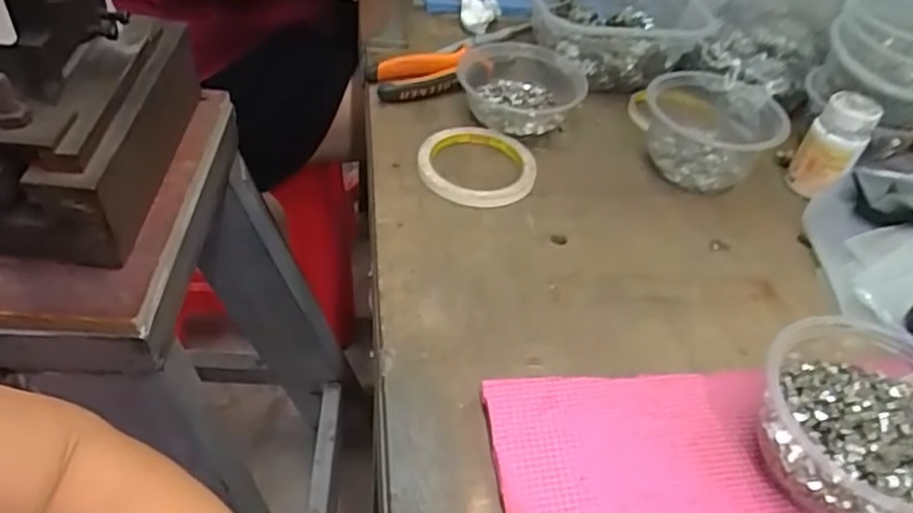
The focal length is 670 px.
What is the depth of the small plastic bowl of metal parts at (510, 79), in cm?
62.8
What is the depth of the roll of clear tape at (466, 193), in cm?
56.4
